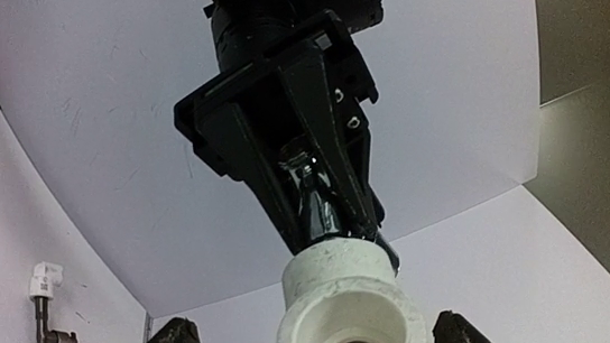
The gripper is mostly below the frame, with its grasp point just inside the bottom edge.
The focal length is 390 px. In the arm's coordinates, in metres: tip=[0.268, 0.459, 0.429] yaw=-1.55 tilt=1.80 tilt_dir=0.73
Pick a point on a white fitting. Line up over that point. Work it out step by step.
White fitting: pixel (351, 334)
Going straight down, the gripper lands at: (323, 337)
Gap right in the image ≈ 0.001 m
Gap up in the image ≈ -0.004 m
Image right, in the arm's axes = (cos(yaw), sin(yaw)) = (cos(-1.55), sin(-1.55)) = (0.021, -1.000)
Image up, in the arm's axes = (-sin(yaw), cos(yaw)) = (1.000, 0.021)
Move = gap right · image right + gap up · image up = 0.001 · (0.021, -1.000) + (-0.004) · (1.000, 0.021) = (-0.004, -0.001) m
Goal = tip + move = (0.268, 0.459) + (-0.004, -0.001) = (0.264, 0.458) m
Length of the move = √((-0.004)² + (-0.001)²) = 0.004 m
Lined up before moving (within 0.02 m)? 0.004 < 0.02, so yes
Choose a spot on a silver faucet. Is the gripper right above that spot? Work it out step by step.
Silver faucet: pixel (321, 200)
Going straight down, the gripper lands at: (323, 337)
Gap right in the image ≈ -0.040 m
Gap up in the image ≈ 0.044 m
Image right, in the arm's axes = (cos(yaw), sin(yaw)) = (cos(-1.55), sin(-1.55)) = (0.021, -1.000)
Image up, in the arm's axes = (-sin(yaw), cos(yaw)) = (1.000, 0.021)
Move = gap right · image right + gap up · image up = -0.040 · (0.021, -1.000) + 0.044 · (1.000, 0.021) = (0.043, 0.041) m
Goal = tip + move = (0.268, 0.459) + (0.043, 0.041) = (0.311, 0.500) m
Length of the move = √(0.043² + 0.041²) = 0.059 m
Lined up (within 0.02 m)? 0.059 ≥ 0.02, so no
